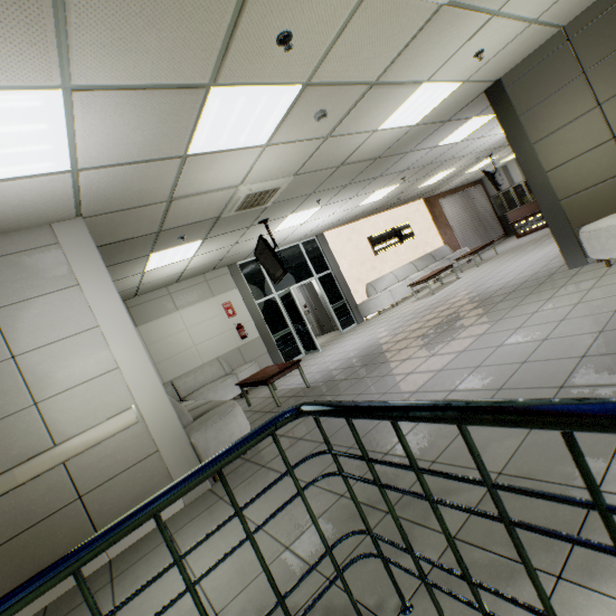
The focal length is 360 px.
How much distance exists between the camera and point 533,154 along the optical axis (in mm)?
5451

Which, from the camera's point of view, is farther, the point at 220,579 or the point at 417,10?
the point at 417,10

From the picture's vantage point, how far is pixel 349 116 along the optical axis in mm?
4457

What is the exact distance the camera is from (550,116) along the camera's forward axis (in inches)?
201

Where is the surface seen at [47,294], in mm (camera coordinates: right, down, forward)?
(-2627, -147, 3772)

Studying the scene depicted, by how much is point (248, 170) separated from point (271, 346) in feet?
20.4

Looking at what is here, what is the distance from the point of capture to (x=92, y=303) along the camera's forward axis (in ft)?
12.8

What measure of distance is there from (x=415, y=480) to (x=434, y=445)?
0.39 metres

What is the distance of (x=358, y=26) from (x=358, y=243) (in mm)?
9881

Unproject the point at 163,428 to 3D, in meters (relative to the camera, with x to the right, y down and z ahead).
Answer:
(-1.53, 1.29, 3.99)

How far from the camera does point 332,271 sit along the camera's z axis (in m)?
11.9

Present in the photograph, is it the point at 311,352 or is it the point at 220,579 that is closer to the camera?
the point at 220,579

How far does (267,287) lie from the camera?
35.0 ft

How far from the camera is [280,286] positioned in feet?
35.6

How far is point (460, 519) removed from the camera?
1887mm

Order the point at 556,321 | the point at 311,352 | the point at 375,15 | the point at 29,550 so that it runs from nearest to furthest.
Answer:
1. the point at 375,15
2. the point at 29,550
3. the point at 556,321
4. the point at 311,352

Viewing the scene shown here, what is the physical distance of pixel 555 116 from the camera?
5074 mm

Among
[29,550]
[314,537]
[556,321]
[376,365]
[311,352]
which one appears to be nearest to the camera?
[314,537]

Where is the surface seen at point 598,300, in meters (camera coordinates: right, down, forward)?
(3.26, -0.09, 3.83)

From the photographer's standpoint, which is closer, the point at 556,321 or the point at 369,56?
the point at 369,56

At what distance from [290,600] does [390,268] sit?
39.6 ft

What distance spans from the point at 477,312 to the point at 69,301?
224 inches

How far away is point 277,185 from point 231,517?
4943 millimetres
